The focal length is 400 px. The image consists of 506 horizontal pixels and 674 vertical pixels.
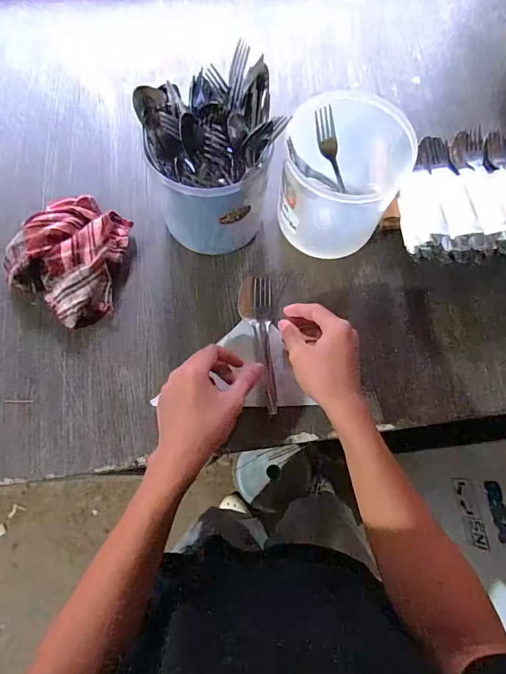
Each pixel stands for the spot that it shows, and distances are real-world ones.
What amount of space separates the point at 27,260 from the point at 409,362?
0.488 m

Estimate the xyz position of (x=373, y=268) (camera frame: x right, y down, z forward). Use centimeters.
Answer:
(16.1, -9.1, 53.8)

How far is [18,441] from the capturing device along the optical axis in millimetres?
461

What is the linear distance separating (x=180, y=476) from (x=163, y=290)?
0.249 m

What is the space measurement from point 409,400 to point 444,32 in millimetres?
634

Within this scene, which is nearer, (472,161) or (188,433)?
(188,433)

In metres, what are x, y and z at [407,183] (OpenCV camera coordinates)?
(0.203, -0.201, 0.531)

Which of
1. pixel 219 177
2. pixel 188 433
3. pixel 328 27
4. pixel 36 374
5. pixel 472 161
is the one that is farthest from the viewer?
pixel 328 27

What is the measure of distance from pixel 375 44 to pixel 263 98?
0.381 meters

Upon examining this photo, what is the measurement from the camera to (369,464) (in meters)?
0.381

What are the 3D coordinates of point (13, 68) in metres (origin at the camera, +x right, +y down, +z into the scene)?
(-0.374, -0.418, 0.644)

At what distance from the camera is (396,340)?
521mm

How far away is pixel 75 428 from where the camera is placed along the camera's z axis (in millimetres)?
467

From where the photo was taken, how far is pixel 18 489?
134.0cm

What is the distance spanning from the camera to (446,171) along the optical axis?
1.766ft

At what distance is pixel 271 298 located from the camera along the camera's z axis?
52.4 centimetres

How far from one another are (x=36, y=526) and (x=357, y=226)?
1.417 m

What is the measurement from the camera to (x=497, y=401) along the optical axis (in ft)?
1.621

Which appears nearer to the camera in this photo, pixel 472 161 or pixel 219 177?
pixel 219 177

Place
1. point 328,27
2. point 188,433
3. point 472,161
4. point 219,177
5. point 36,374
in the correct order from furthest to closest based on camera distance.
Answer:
point 328,27 → point 472,161 → point 36,374 → point 219,177 → point 188,433

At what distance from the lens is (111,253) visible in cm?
50.8

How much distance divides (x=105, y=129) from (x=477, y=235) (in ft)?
1.765
